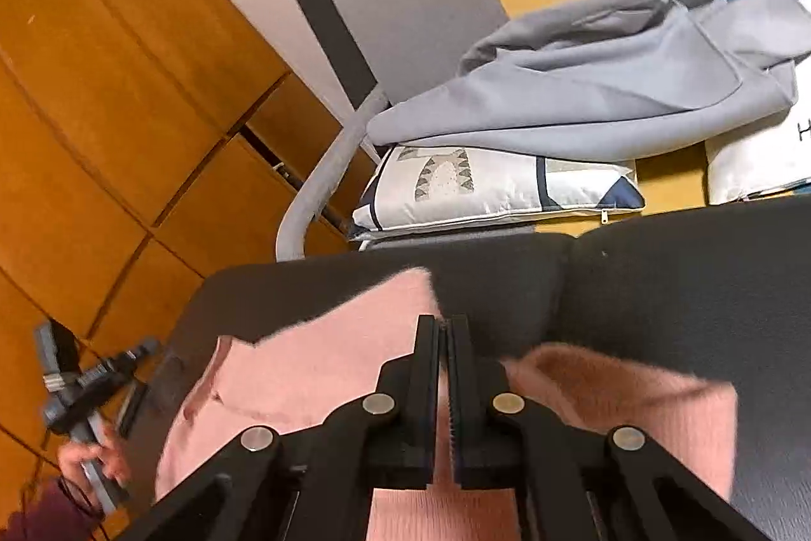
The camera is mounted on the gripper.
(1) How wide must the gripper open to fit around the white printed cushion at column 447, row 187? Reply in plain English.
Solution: The estimated width of the white printed cushion at column 447, row 187 is 10.9 cm.
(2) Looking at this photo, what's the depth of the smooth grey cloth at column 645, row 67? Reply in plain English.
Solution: From the lens, the smooth grey cloth at column 645, row 67 is about 44.1 cm away.
